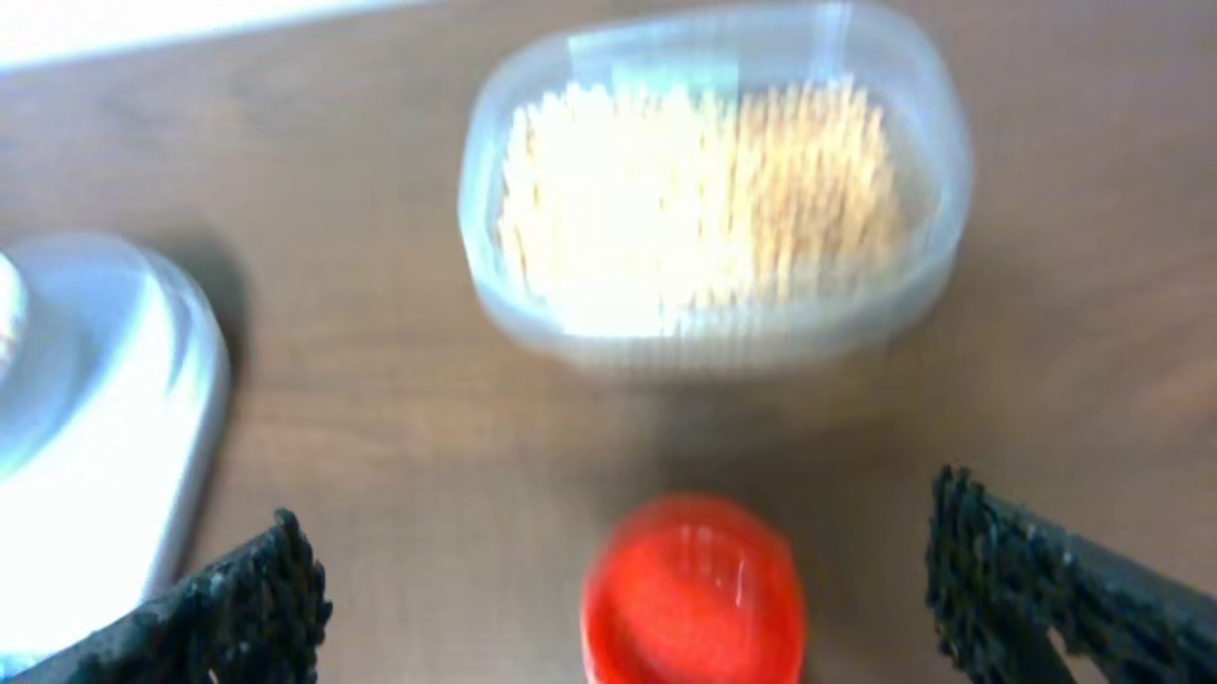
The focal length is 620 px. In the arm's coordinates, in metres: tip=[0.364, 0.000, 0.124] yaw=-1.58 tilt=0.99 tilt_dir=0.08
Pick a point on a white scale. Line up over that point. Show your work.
White scale: pixel (111, 342)
Spot straight below the gripper: (649, 636)
Error right in the picture: about -0.211 m
Error up in the picture: about 0.105 m
Picture right, in the arm's axes = (cos(yaw), sin(yaw)) = (cos(-1.58), sin(-1.58)) = (-0.009, -1.000)
Picture up, in the arm's axes = (-sin(yaw), cos(yaw)) = (1.000, -0.009)
Move = error right * picture right + error up * picture up = -0.211 * (-0.009, -1.000) + 0.105 * (1.000, -0.009) = (0.107, 0.210) m
Target = tip + move = (0.364, 0.000) + (0.107, 0.210) = (0.471, 0.210) m
Length of the move = sqrt(0.107^2 + 0.210^2) = 0.236 m
Lined up before the move (within 0.02 m)? 0.236 >= 0.02, so no
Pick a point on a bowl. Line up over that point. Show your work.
Bowl: pixel (636, 284)
Spot straight below the gripper: (649, 636)
Error right in the picture: about 0.002 m
Error up in the picture: about 0.095 m
Picture right, in the arm's axes = (cos(yaw), sin(yaw)) = (cos(-1.58), sin(-1.58)) = (-0.009, -1.000)
Picture up, in the arm's axes = (-sin(yaw), cos(yaw)) = (1.000, -0.009)
Move = error right * picture right + error up * picture up = 0.002 * (-0.009, -1.000) + 0.095 * (1.000, -0.009) = (0.095, -0.003) m
Target = tip + move = (0.364, 0.000) + (0.095, -0.003) = (0.459, -0.003) m
Length of the move = sqrt(0.095^2 + (-0.003)^2) = 0.095 m
Lined up before the move (within 0.02 m)? 0.095 >= 0.02, so no
